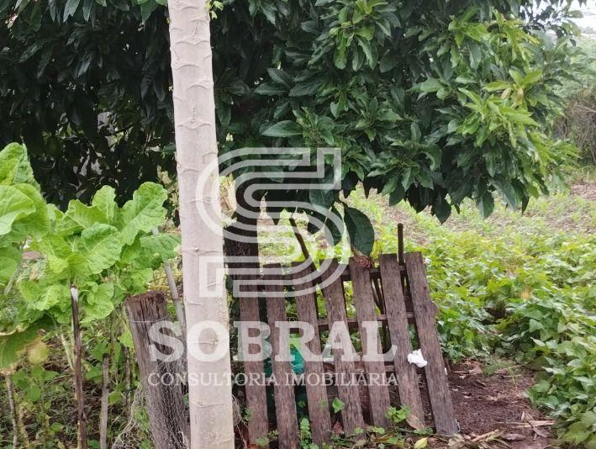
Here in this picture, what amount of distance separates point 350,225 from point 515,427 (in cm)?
153

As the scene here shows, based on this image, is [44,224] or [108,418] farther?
[108,418]

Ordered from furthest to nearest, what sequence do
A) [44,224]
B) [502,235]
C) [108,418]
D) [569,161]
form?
[502,235]
[569,161]
[108,418]
[44,224]

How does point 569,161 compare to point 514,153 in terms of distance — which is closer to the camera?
point 514,153

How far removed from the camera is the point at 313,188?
12.2 feet

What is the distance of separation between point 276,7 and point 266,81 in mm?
421

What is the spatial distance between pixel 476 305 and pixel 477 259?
135cm

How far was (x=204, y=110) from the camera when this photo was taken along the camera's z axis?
261cm

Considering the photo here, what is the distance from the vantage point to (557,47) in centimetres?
437

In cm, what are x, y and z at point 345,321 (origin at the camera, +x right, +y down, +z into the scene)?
(27, 57, 451)

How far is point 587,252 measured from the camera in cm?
695

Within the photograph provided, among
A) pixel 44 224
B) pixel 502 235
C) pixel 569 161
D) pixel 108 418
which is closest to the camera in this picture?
pixel 44 224

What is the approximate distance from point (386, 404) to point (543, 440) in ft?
2.87

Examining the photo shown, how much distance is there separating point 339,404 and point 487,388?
1140mm

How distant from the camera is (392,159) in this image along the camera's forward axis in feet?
11.8

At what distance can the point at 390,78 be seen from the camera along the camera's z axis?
3.96m

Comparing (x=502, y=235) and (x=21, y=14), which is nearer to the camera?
(x=21, y=14)

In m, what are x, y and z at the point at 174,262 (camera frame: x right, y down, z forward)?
(-1.03, 0.32, 6.43)

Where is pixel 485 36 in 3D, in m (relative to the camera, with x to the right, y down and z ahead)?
(0.84, -0.84, 3.56)

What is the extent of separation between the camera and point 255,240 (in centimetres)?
454

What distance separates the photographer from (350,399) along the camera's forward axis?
4.35 m

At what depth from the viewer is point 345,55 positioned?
11.7 ft

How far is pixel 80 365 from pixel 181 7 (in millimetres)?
1606
